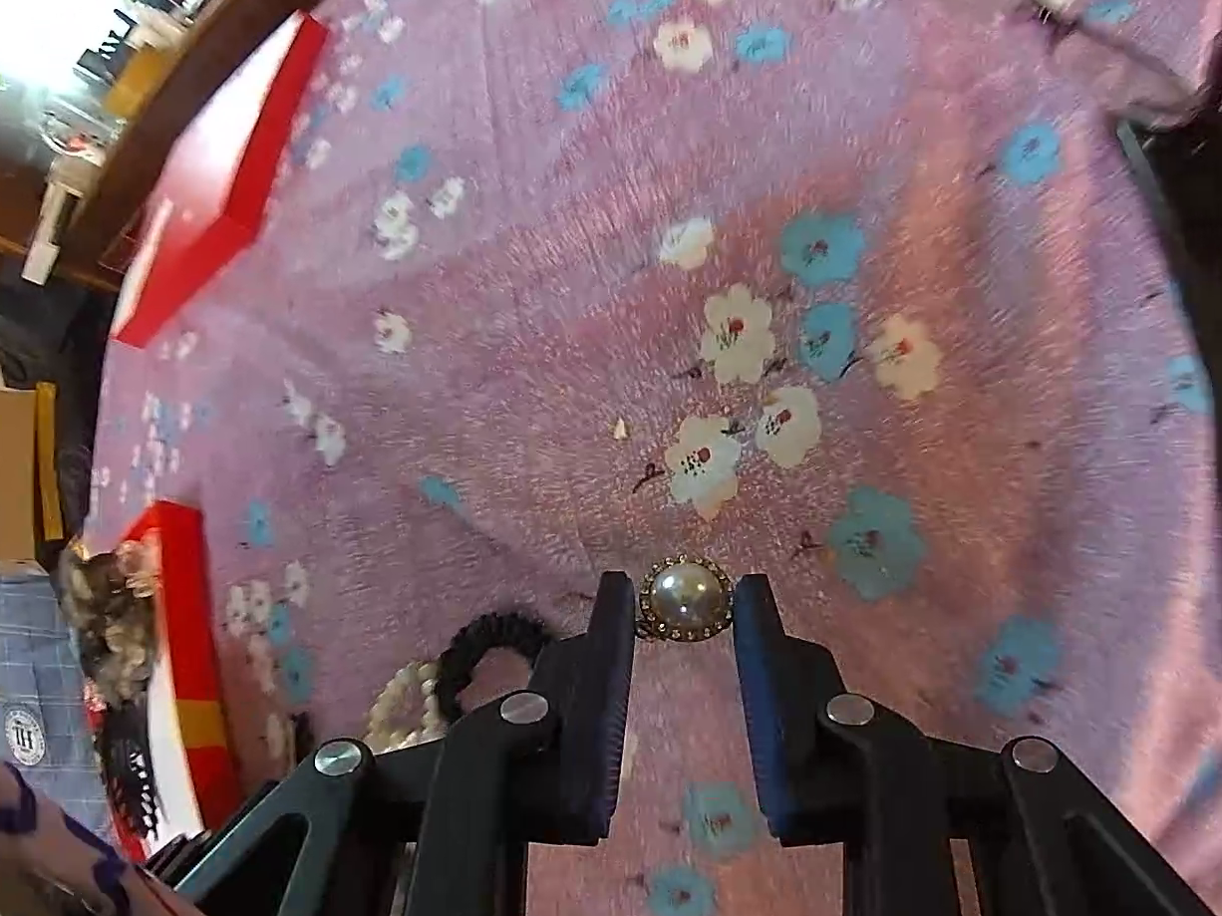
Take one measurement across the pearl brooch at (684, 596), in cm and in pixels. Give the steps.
Physical size ≈ 2.0 cm
Opposite edges: (684, 557), (684, 642)
Apparent size = 642 - 557 = 85 px
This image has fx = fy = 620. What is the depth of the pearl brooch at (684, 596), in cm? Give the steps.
Depth = focal length · physical size / apparent size = 620 · 2.0 / 85 = 14.6 cm
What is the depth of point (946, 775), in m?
0.063
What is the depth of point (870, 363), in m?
0.151
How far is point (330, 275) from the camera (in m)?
0.262
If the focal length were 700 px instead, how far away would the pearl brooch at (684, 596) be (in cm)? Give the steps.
Depth = focal length · physical size / apparent size = 700 · 2.0 / 85 = 16.5 cm
